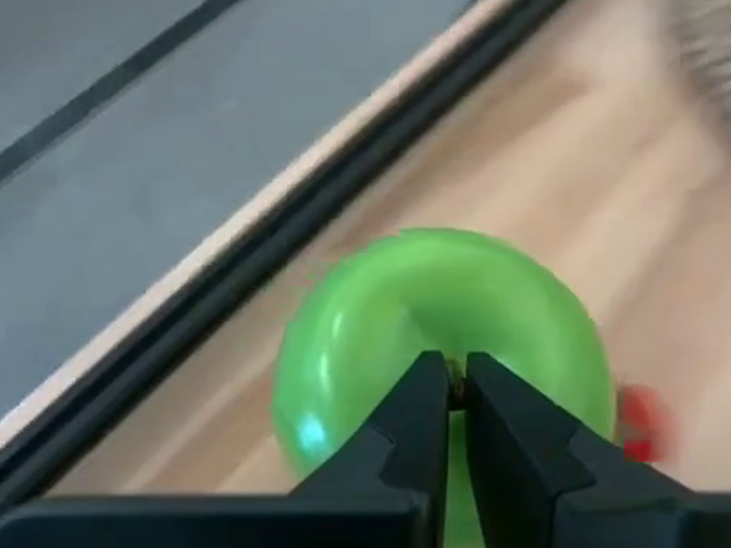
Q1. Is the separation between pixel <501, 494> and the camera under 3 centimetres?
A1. no

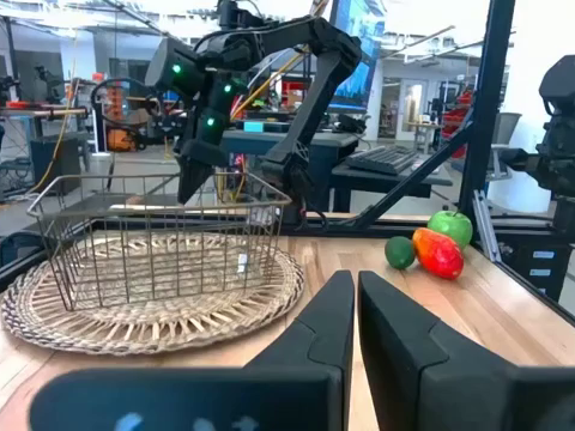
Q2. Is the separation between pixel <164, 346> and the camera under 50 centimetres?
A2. yes

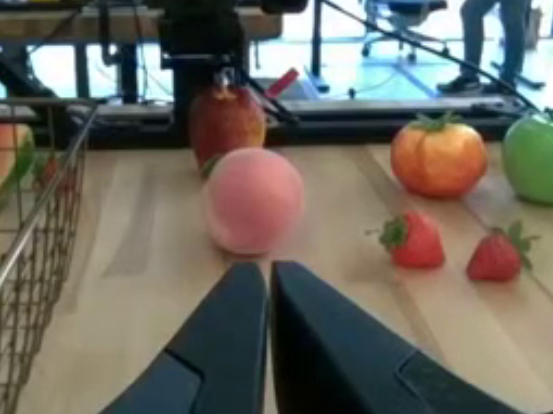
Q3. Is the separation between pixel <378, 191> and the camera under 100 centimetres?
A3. yes

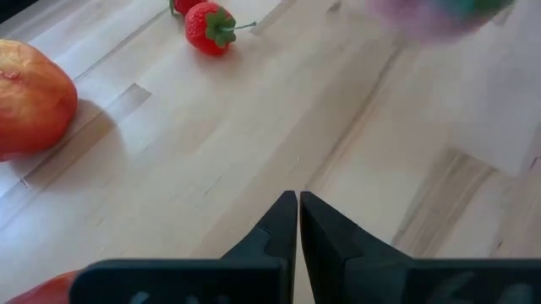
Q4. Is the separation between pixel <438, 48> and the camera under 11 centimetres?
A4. no

